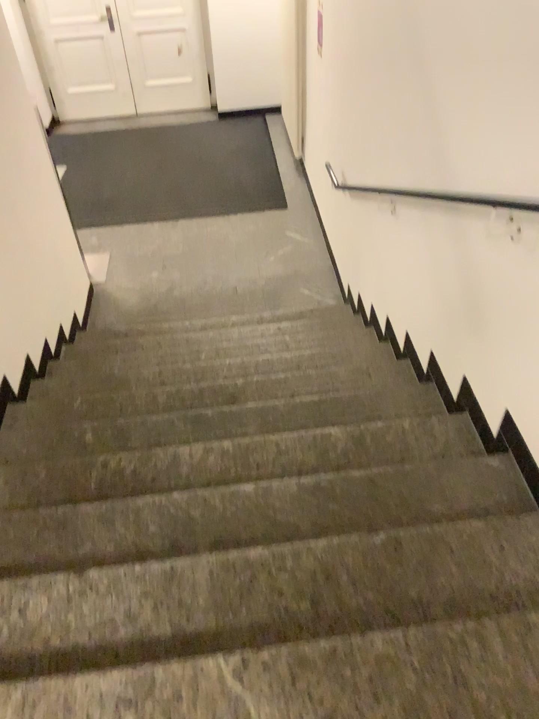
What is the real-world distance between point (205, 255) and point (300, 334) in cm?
172

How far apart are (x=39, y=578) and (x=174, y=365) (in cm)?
175

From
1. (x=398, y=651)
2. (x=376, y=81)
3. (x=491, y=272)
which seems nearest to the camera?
(x=398, y=651)

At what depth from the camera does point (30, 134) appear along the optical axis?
10.8 feet

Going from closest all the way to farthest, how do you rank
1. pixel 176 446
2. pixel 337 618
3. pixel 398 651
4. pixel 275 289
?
pixel 398 651, pixel 337 618, pixel 176 446, pixel 275 289

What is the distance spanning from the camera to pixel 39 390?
2926mm

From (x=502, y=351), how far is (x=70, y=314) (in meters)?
2.91

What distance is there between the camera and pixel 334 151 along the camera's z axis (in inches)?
159

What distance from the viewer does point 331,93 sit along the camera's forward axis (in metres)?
4.04

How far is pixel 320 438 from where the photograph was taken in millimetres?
2186

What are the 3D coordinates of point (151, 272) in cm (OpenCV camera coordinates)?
(-94, -64, 477)

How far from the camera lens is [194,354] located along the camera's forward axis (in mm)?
3404

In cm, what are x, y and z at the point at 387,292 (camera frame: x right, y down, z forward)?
(63, -32, 313)

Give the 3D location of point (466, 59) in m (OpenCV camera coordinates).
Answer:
(0.63, -0.93, 1.89)

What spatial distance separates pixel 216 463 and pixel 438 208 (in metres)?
1.30

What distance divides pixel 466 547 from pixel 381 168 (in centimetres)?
205

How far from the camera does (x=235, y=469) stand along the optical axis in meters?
2.00

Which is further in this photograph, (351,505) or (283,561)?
(351,505)

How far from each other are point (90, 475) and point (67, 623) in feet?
2.46

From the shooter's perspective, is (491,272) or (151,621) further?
(491,272)

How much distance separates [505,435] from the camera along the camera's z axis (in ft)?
6.37

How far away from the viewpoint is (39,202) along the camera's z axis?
3.42 meters

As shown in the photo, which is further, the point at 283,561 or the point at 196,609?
the point at 283,561
